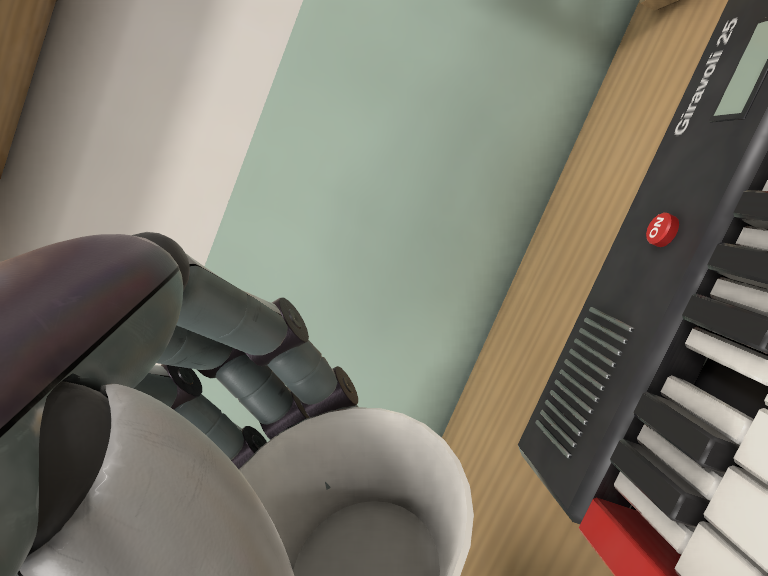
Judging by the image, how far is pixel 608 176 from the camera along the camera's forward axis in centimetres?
49.8

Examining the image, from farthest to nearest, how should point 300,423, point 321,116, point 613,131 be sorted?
point 321,116, point 613,131, point 300,423

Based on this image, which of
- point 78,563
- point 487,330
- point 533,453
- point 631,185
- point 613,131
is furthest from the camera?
point 487,330

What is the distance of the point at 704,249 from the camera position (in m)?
0.288

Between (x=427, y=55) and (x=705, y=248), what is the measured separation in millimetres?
356

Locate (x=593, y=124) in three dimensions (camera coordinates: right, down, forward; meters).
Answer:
(0.198, -0.155, 0.560)

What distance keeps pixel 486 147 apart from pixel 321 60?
0.586 feet

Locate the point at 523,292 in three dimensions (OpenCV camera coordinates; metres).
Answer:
(0.135, 0.004, 0.571)

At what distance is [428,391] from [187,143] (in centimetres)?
34.5

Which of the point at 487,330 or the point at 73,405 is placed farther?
the point at 487,330

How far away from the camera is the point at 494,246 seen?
608mm

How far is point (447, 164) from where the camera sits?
22.97 inches

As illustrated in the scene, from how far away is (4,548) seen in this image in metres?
0.062

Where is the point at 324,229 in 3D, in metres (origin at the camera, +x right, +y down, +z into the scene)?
(-0.058, -0.057, 0.580)

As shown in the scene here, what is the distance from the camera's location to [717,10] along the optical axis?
436mm

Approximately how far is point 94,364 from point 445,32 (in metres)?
0.544

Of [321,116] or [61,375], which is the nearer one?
[61,375]

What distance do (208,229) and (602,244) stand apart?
1.163 ft

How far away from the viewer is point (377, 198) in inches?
22.86

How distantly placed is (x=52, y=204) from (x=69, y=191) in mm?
20

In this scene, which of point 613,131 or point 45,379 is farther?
point 613,131

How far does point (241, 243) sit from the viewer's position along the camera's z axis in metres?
0.571

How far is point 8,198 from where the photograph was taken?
0.534 m
